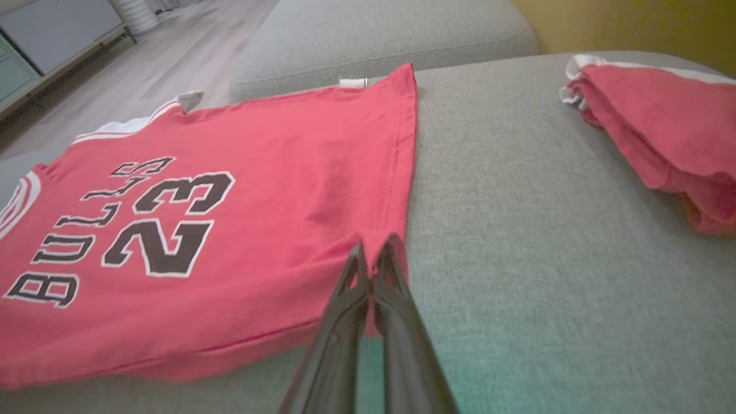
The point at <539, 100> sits 23.5 cm from the camera.
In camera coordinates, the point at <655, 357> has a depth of 11.6 cm.
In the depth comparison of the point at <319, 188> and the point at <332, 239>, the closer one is the point at <332, 239>.
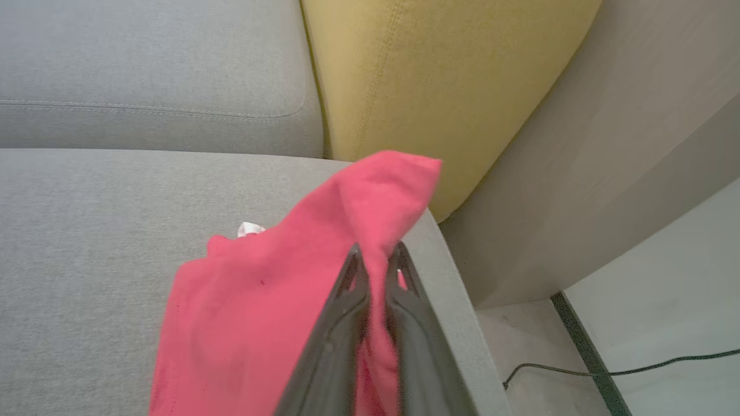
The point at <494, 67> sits 41.9 cm from the camera.
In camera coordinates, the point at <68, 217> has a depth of 26.6 cm.
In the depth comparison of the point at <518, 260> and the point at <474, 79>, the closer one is the point at <474, 79>.
